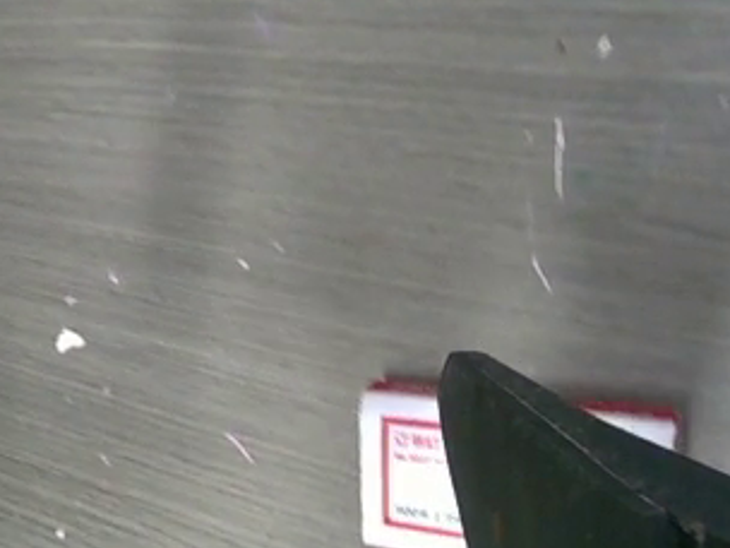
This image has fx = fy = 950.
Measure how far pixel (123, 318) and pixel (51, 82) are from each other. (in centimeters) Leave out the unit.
7.5
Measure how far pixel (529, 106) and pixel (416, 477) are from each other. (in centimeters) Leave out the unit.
8.9
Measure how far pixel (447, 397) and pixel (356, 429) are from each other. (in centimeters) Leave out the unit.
9.6
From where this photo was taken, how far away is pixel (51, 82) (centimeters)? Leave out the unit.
27.3
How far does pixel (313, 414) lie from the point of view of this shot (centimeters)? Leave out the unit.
25.0
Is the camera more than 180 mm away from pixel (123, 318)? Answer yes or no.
Yes.
